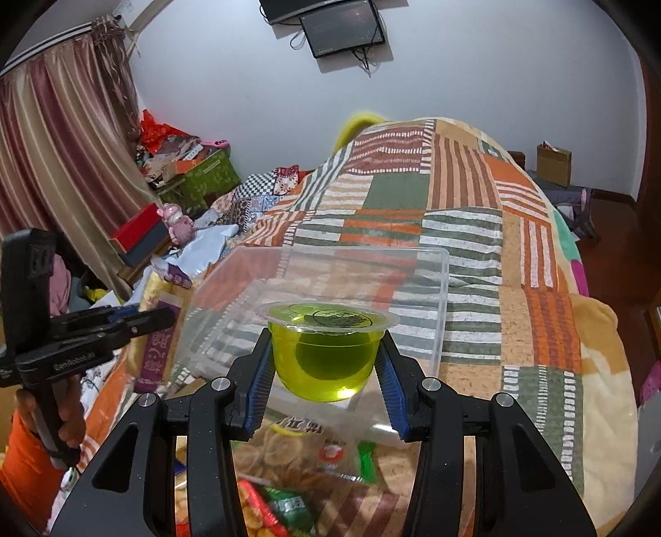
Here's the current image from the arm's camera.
Pixel (355, 148) appears at a camera distance of 56.5 cm.
For pixel (160, 436) versus pixel (405, 176), closer to the camera is pixel (160, 436).
Comparing pixel (531, 189) and pixel (277, 459), the smaller distance from the camera belongs to pixel (277, 459).
The distance from the camera to pixel (269, 471) is 11.5 cm.
Pixel (295, 463) has a depth from the camera of 11.9 cm.
